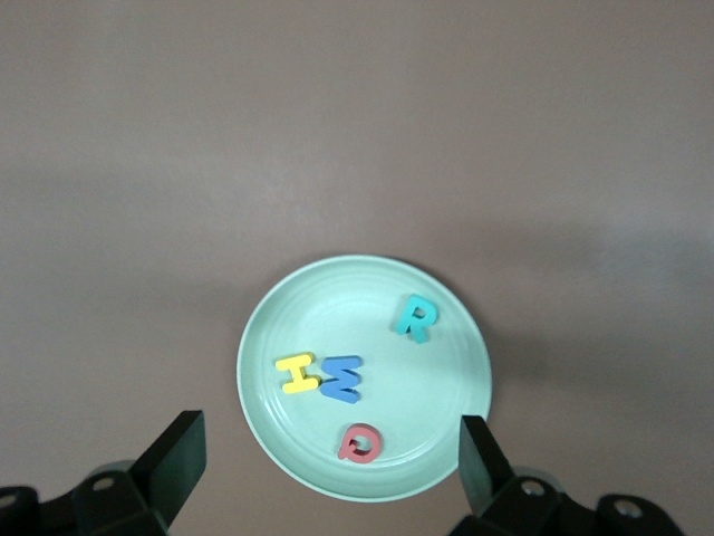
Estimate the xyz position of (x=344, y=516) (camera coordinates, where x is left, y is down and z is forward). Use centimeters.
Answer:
(1.5, 21.7, 38.2)

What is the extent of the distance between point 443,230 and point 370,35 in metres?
0.161

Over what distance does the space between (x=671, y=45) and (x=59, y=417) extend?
60.1 centimetres

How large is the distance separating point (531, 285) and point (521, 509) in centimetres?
26.3

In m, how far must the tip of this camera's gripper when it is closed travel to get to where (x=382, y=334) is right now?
0.190

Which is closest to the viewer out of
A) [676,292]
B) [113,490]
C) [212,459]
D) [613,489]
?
[113,490]

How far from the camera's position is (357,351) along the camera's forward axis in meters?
0.356

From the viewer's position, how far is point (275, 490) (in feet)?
1.275

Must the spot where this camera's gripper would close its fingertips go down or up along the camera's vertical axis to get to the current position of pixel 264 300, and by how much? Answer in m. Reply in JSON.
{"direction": "up", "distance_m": 0.040}

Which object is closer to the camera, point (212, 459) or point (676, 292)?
point (676, 292)

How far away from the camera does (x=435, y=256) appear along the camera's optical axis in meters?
0.345

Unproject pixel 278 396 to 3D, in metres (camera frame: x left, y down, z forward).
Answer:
(0.070, 0.106, 0.367)

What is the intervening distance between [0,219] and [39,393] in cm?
16.8

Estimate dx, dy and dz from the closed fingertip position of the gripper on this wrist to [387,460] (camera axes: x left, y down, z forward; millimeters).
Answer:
(-33, 95, 197)

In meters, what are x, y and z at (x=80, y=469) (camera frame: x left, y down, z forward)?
(0.271, 0.190, 0.415)

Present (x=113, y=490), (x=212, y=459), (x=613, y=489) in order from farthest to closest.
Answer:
(x=212, y=459)
(x=613, y=489)
(x=113, y=490)

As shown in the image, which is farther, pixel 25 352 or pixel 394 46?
pixel 25 352

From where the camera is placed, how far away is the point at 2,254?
1.311 ft

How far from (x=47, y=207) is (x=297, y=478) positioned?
327 millimetres

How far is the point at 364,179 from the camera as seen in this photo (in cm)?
34.6

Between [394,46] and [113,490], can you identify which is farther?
[394,46]

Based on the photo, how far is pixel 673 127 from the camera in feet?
1.019

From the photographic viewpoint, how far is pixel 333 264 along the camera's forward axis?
0.335 m

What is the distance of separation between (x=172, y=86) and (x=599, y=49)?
335 mm

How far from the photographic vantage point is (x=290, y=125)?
34.9 centimetres

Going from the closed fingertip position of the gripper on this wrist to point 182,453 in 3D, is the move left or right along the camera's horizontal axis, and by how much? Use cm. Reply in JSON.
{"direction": "left", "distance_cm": 4.4}

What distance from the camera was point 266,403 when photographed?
365 millimetres
